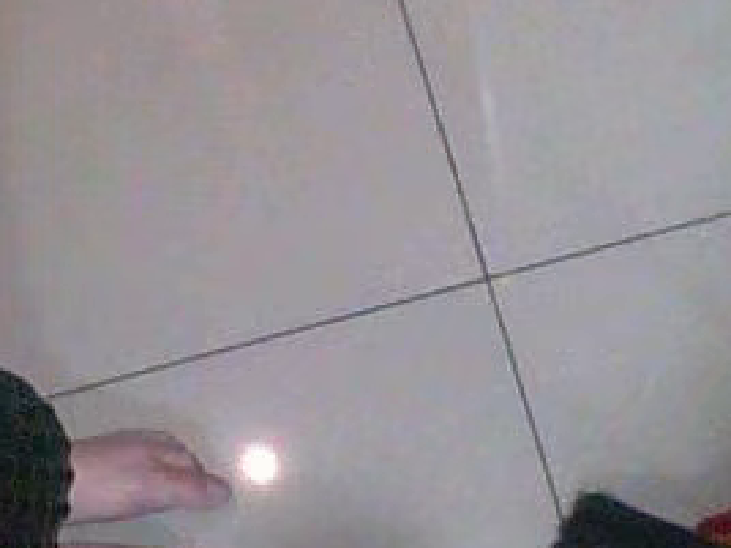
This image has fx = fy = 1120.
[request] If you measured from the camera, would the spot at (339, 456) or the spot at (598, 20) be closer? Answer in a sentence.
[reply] It looks like the spot at (339, 456) is nearer.
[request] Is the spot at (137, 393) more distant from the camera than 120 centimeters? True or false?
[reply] false
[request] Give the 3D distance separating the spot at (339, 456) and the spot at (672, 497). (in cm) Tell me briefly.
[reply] Roughly 24.0 centimeters.
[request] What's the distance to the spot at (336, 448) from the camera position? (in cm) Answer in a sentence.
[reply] It's roughly 84.0 centimeters from the lens.
